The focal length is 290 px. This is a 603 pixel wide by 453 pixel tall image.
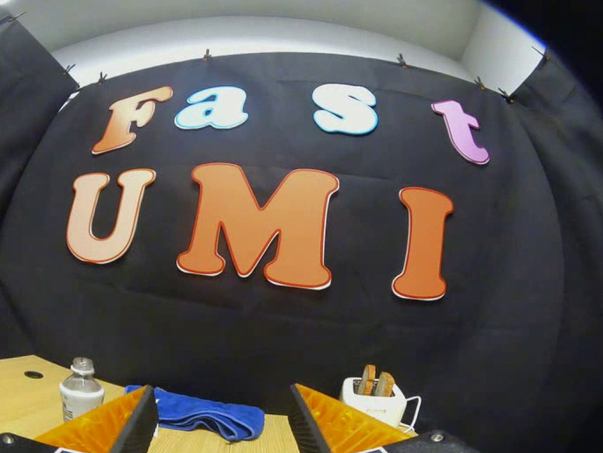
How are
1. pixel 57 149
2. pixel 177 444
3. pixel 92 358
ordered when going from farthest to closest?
pixel 57 149
pixel 92 358
pixel 177 444

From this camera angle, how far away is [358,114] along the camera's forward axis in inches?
28.29

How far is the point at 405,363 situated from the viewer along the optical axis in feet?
1.743

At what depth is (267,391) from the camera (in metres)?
0.530

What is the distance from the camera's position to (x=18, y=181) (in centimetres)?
63.8

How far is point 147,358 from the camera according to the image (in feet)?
1.717

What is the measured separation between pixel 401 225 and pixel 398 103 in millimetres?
445

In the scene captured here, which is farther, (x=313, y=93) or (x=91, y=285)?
(x=313, y=93)

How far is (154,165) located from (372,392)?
2.607ft

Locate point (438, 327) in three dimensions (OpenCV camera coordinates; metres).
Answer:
(0.325, 0.230, 0.539)

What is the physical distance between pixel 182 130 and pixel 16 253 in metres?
0.719

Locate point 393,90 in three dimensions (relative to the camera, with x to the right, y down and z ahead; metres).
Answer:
(0.328, -0.492, 0.765)

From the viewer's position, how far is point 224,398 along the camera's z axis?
519 mm

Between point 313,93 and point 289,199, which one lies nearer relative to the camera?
point 289,199

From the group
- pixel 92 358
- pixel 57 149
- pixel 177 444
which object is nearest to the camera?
pixel 177 444

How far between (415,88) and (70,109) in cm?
131.4

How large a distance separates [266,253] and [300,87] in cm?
57.8

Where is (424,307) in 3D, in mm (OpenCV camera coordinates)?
(282, 181, 552)

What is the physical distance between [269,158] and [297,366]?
1.801ft

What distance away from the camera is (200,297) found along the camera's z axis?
0.572 metres

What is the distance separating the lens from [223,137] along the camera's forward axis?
2.294ft

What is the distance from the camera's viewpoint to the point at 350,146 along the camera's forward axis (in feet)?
2.206
